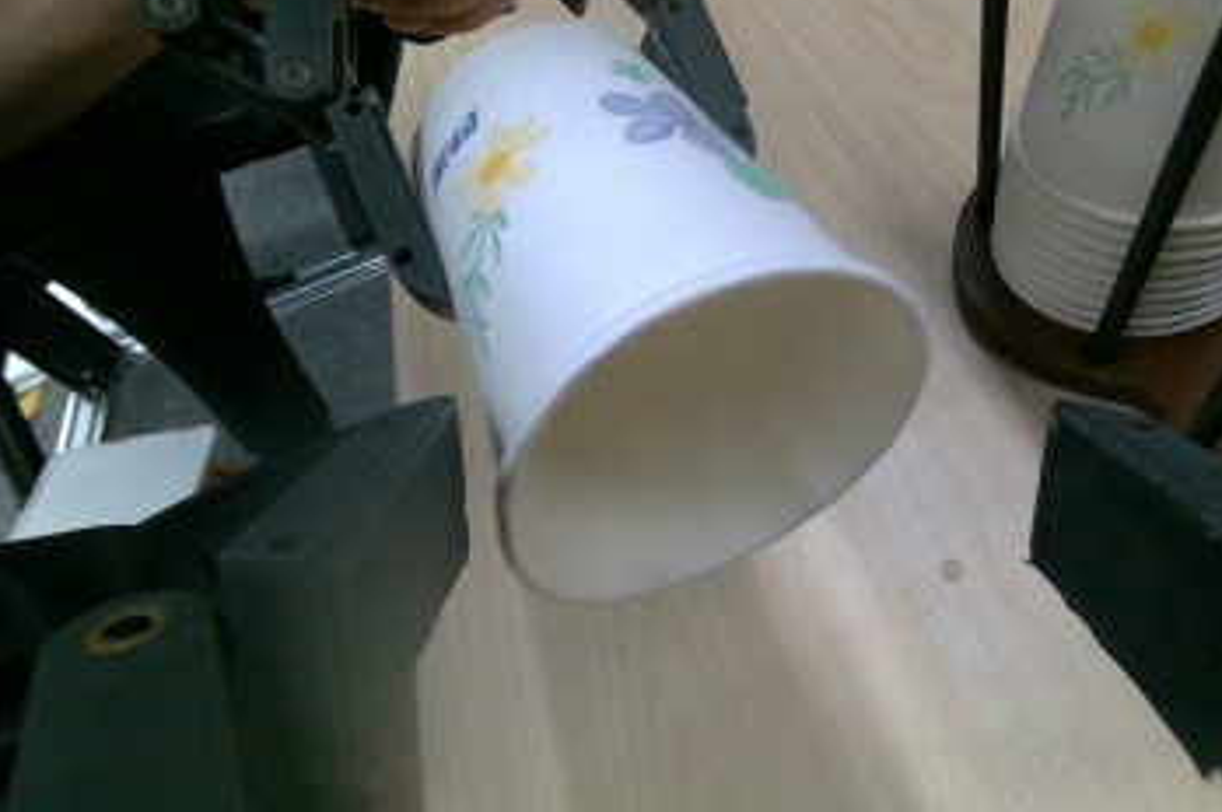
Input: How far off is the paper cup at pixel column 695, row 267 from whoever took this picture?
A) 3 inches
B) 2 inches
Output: A) 3 inches
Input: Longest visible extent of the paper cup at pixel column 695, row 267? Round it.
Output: 4 inches
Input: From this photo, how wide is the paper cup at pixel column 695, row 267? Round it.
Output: 2 inches
